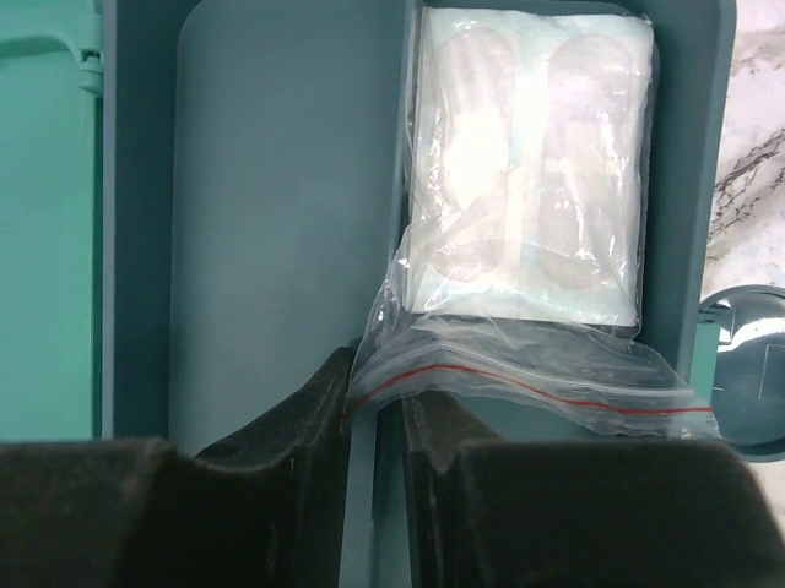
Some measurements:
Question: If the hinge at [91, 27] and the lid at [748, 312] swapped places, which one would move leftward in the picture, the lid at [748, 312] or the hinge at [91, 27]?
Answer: the lid

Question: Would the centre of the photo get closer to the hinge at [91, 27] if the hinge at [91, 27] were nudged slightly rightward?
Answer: yes

